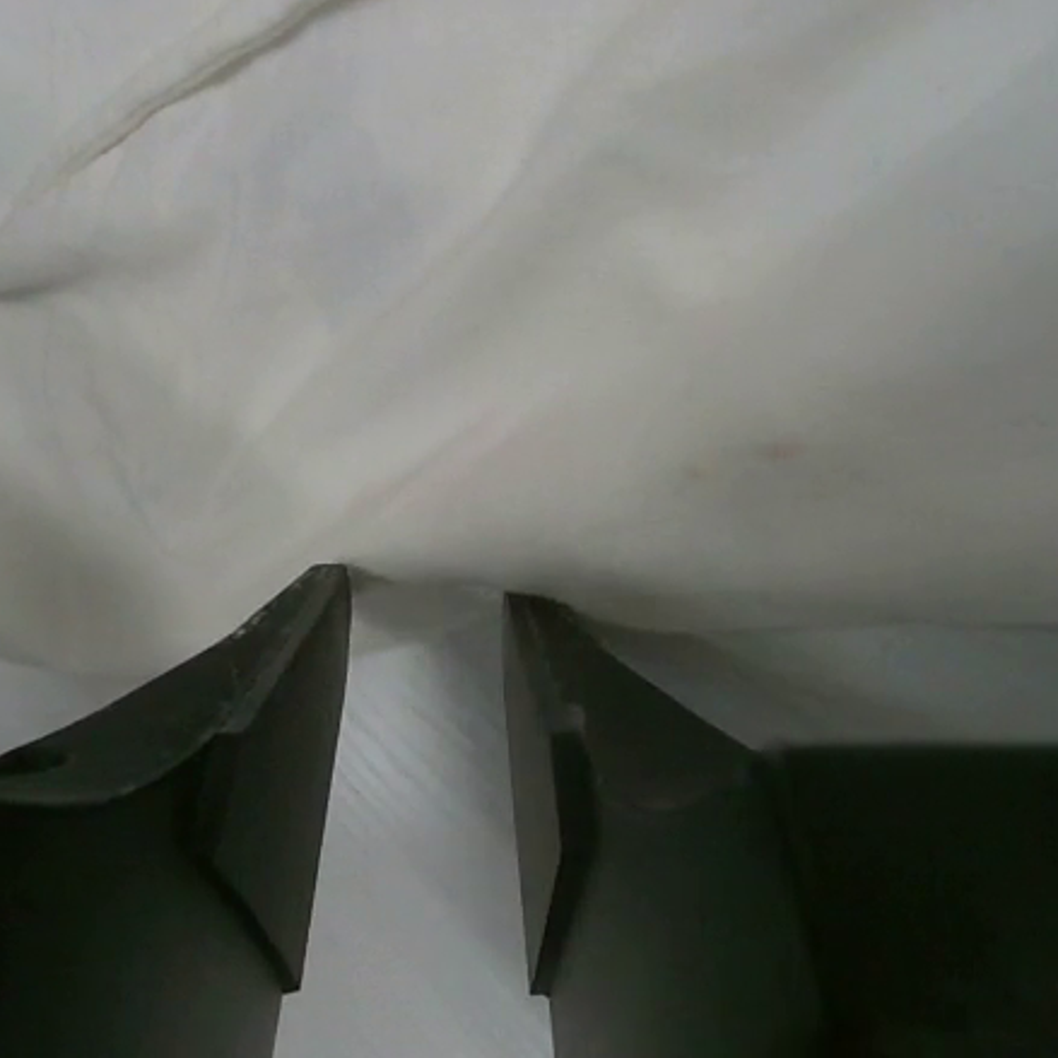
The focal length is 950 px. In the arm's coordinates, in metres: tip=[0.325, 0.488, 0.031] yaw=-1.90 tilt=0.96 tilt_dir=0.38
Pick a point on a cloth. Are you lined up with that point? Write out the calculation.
Cloth: at (673, 263)
Spot straight below the gripper: (459, 587)
Gap right in the image ≈ 0.036 m
Gap up in the image ≈ 0.052 m
Image right, in the arm's axes = (cos(yaw), sin(yaw)) = (cos(-1.90), sin(-1.90)) = (-0.323, -0.946)
Image up, in the arm's axes = (-sin(yaw), cos(yaw)) = (0.946, -0.323)
Move = gap right * image right + gap up * image up = 0.036 * (-0.323, -0.946) + 0.052 * (0.946, -0.323) = (0.038, -0.051) m
Target = tip + move = (0.325, 0.488) + (0.038, -0.051) = (0.363, 0.437) m
Length of the move = sqrt(0.038^2 + (-0.051)^2) = 0.064 m
Lined up (within 0.02 m)? 0.064 >= 0.02, so no
